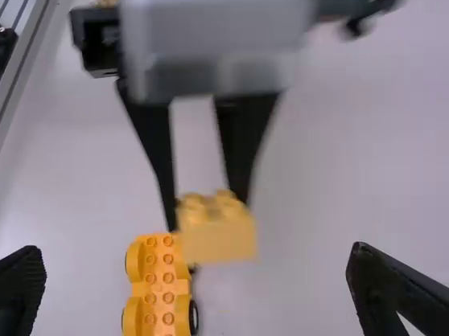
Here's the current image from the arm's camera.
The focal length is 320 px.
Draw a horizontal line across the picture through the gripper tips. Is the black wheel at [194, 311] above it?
No
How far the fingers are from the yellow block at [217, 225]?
Around 4.3 cm
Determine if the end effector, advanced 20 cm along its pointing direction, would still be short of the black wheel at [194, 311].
No
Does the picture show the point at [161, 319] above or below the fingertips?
Below
